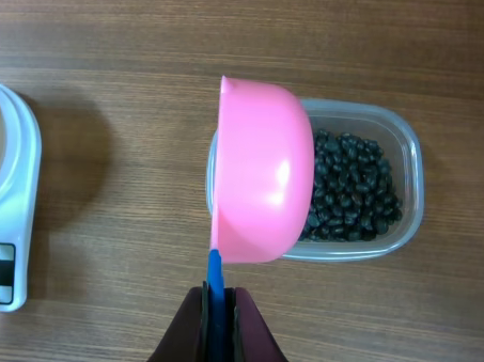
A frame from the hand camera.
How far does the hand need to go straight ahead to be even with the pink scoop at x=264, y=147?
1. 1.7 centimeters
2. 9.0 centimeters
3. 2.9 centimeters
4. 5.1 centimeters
3. 2.9 centimeters

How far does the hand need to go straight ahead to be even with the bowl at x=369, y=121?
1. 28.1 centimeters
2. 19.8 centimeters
2. 19.8 centimeters

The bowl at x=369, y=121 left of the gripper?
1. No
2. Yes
1. No

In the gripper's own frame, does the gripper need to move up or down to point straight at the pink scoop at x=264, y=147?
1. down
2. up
2. up

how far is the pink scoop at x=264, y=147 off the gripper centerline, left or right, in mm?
Right by 14 millimeters

